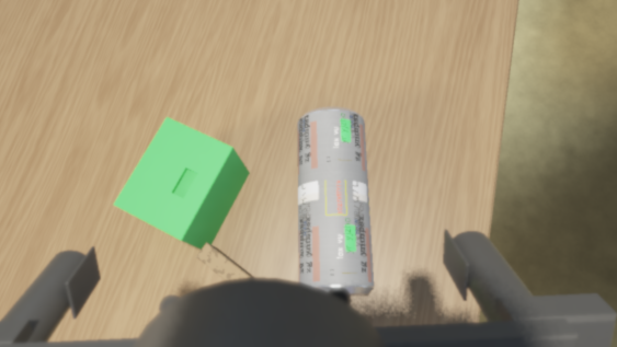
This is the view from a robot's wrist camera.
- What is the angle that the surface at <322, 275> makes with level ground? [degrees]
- 19°
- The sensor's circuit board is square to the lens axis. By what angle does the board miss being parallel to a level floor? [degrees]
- 16°
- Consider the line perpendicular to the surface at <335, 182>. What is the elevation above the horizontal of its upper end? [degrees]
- 85°
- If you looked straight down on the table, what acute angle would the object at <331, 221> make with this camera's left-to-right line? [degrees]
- 89°
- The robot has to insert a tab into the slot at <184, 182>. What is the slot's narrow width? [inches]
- 0.4 inches
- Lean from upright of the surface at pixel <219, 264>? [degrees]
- 90°
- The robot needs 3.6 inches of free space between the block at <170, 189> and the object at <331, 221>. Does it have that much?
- no
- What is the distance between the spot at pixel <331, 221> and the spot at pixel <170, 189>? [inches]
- 4.5 inches
